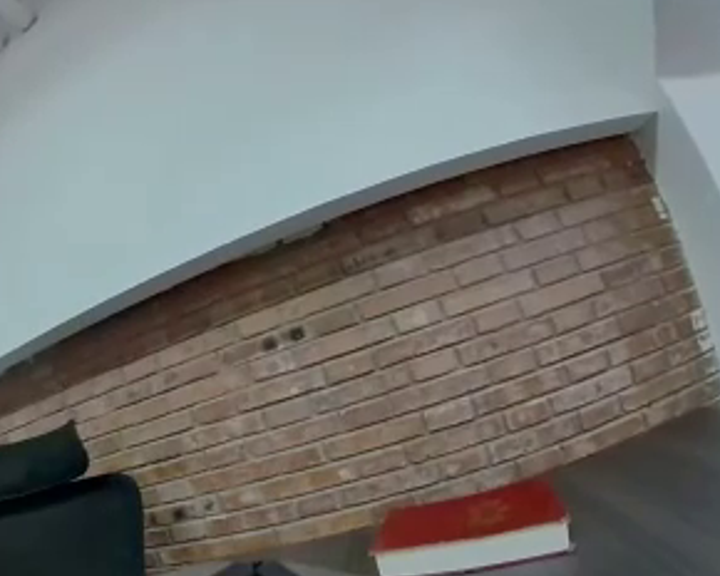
* **more distant: the point at 50,564 or the point at 574,304:** The point at 574,304
* **the point at 435,256 vs the point at 170,271 closest:** The point at 170,271
* **the point at 383,348 distance from lens:** 90 centimetres
* **depth reading for the point at 11,234:** 86 centimetres
* **measured depth of the point at 408,299:** 93 centimetres
